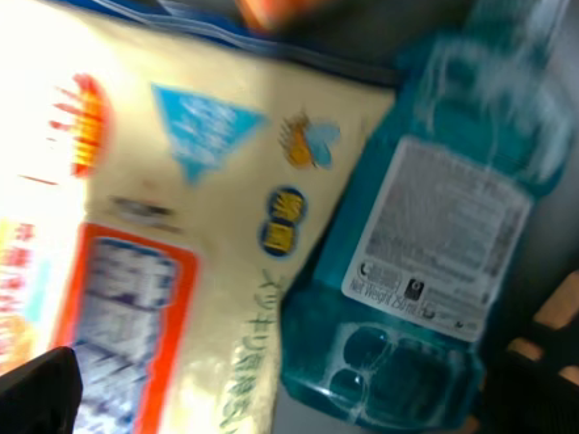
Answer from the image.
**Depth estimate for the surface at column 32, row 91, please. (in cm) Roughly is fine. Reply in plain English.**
Roughly 13cm from the viewpoint.

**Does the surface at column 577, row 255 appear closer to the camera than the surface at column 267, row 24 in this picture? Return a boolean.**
False

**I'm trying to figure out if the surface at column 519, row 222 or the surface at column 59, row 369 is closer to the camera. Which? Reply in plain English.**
The surface at column 59, row 369 is in front.

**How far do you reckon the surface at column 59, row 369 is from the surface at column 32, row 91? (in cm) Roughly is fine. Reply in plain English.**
Close to 9cm.

